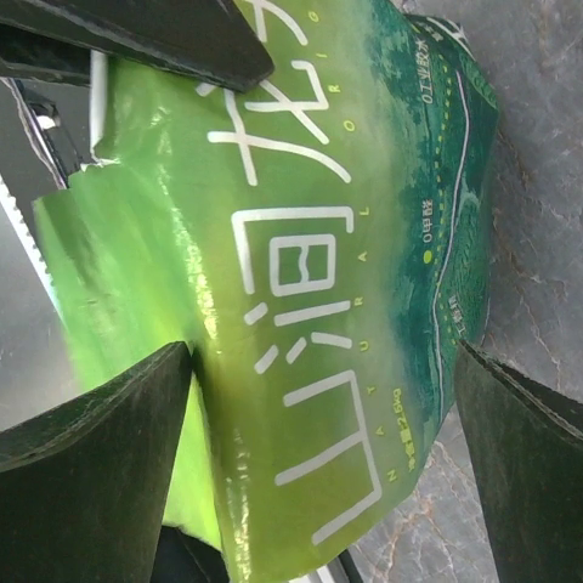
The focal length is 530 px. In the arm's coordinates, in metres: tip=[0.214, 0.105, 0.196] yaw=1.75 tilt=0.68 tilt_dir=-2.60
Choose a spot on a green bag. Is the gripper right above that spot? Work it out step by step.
Green bag: at (267, 231)
Spot straight below the gripper: (321, 354)
Error right in the picture ≈ -0.014 m
Error up in the picture ≈ 0.035 m
Picture right, in the arm's axes = (cos(yaw), sin(yaw)) = (cos(1.75), sin(1.75)) = (-0.178, 0.984)
Picture up, in the arm's axes = (-sin(yaw), cos(yaw)) = (-0.984, -0.178)
Move = error right · picture right + error up · picture up = -0.014 · (-0.178, 0.984) + 0.035 · (-0.984, -0.178) = (-0.032, -0.020) m
New position = tip + move = (0.214, 0.105) + (-0.032, -0.020) = (0.182, 0.085) m
Distance to move = √((-0.032)² + (-0.020)²) = 0.038 m
Lined up (within 0.02 m)? 0.038 ≥ 0.02, so no
